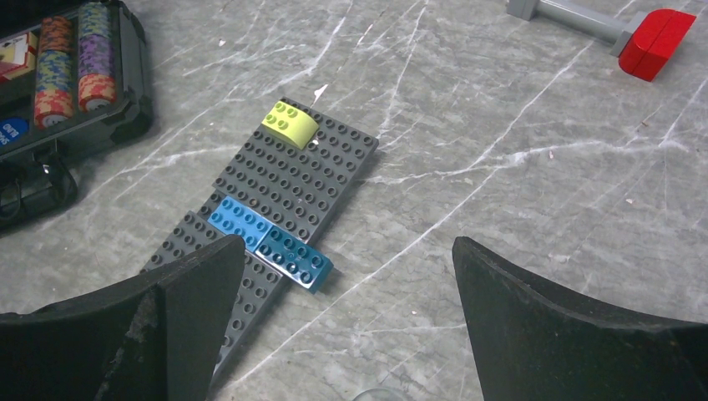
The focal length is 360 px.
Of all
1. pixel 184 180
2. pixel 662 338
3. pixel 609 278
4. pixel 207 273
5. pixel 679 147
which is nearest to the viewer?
pixel 662 338

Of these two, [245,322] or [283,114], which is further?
[283,114]

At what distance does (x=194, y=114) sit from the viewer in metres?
0.448

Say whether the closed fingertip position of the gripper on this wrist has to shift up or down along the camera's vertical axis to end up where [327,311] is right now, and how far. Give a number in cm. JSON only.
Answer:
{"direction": "down", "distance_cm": 8.2}

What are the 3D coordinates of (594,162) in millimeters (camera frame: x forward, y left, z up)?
(343, -224, 35)

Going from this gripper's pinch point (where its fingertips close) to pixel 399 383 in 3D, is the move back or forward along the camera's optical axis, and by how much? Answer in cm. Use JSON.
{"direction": "forward", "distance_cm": 14.3}

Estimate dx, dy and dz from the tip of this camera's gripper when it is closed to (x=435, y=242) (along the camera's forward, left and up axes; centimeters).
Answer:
(18.6, -7.5, -2.2)

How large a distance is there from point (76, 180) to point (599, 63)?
0.617 m

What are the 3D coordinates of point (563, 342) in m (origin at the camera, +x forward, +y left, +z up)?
(0.069, -0.039, -0.027)

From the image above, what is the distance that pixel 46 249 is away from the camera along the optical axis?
15.73 inches

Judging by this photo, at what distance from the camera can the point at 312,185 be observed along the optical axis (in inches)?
14.07

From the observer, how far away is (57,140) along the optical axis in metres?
0.397

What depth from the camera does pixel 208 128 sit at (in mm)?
435

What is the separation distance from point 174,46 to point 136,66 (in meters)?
0.075

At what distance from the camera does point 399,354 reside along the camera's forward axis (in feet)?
0.988

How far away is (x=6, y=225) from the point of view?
1.322 ft

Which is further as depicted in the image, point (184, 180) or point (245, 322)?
point (184, 180)

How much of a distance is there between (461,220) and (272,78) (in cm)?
28.9

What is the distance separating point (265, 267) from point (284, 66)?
26.4cm

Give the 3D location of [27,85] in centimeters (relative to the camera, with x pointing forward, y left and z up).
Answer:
(43.6, 40.5, 13.8)

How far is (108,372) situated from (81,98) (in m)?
0.433

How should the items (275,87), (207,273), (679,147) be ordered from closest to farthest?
(207,273) < (679,147) < (275,87)

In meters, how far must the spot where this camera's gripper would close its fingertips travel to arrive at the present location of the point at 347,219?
0.209

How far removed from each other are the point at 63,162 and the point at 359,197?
0.351 metres

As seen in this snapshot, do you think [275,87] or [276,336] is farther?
[275,87]

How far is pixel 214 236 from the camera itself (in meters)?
0.348

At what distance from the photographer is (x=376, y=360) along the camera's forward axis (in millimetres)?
302
